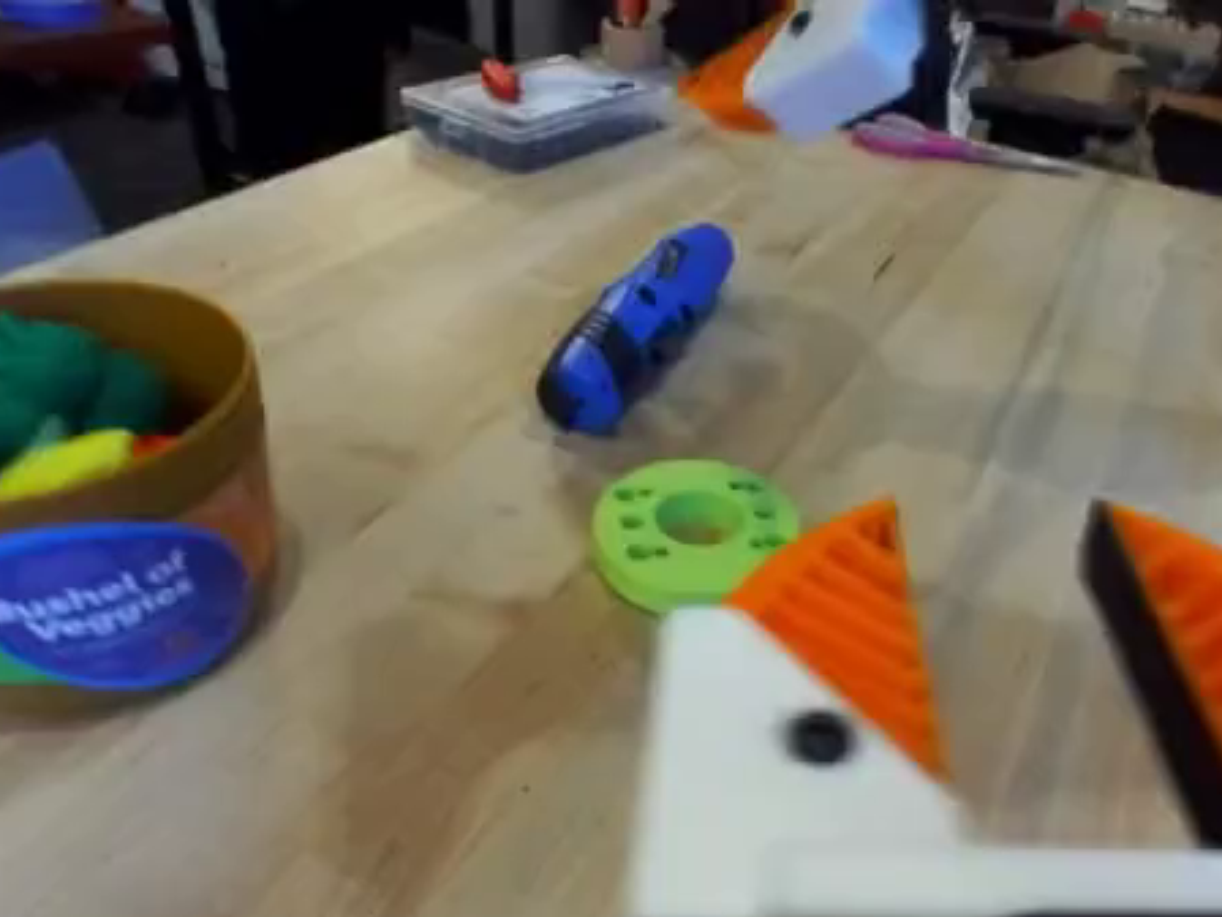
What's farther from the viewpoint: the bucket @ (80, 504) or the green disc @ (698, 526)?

The green disc.

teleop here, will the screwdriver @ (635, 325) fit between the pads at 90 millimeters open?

Yes.

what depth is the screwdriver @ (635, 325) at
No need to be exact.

513 millimeters.

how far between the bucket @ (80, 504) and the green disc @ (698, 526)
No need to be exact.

228 millimeters.

